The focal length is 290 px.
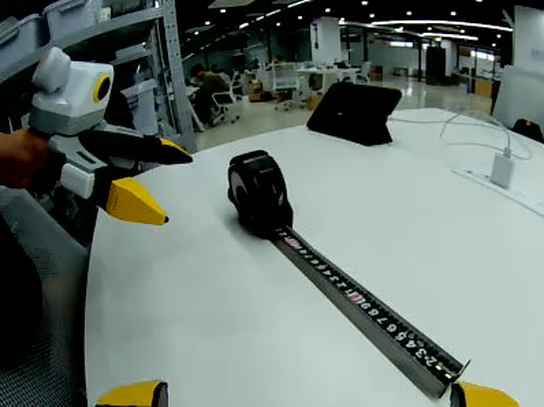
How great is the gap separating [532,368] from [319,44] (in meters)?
6.198

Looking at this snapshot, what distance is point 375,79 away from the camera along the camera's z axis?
4856 millimetres

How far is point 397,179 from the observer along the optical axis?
1.365 ft

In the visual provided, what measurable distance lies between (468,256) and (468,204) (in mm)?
122

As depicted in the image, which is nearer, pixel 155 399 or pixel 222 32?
pixel 155 399

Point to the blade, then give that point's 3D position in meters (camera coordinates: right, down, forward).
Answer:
(368, 299), at (0.075, 0.076, 0.210)

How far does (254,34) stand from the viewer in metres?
5.450

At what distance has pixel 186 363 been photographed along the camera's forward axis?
0.189m

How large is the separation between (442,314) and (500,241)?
153 mm

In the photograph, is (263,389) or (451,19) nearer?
(263,389)

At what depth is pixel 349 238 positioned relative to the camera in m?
0.300

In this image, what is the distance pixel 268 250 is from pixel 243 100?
545.9cm

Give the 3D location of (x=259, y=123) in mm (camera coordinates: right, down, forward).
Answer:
(-195, -1102, 3888)

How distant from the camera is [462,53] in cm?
445.5

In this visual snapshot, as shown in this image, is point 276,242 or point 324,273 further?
point 276,242

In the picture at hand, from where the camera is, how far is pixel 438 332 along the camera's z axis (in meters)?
0.178

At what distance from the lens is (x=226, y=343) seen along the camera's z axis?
0.204 meters

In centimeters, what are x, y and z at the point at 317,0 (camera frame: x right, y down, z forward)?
(76.2, -425.8, 488.5)
